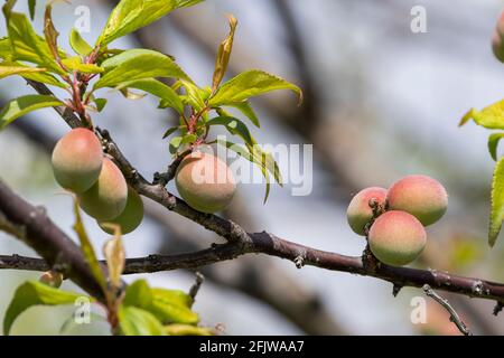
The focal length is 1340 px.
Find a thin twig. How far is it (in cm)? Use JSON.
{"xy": [448, 309], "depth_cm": 55.6}
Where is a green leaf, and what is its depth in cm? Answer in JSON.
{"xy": [138, 67], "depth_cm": 51.0}
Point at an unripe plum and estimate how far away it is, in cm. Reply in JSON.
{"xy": [77, 160], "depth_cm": 49.3}
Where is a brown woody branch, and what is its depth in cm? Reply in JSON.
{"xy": [276, 245], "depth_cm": 55.6}
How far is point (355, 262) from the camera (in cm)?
57.0
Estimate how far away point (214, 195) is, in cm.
52.9
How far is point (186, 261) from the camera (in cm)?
53.8
